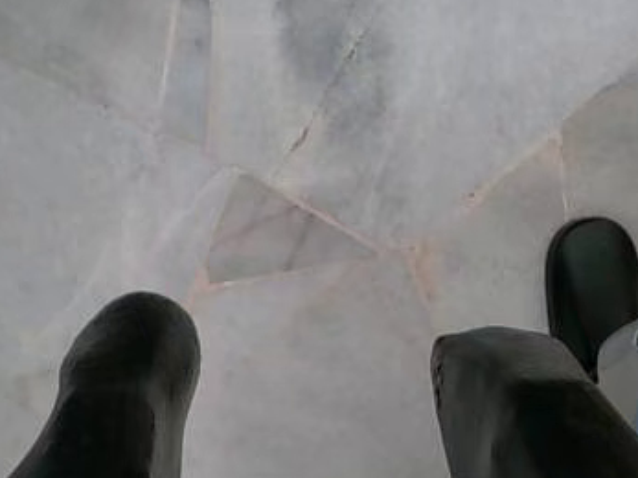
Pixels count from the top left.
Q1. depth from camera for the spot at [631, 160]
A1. 59.3 cm

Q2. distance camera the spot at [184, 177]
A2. 63.0 cm

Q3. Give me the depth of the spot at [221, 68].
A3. 62.2 cm

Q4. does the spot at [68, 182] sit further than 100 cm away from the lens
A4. No

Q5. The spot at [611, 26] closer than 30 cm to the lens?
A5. No

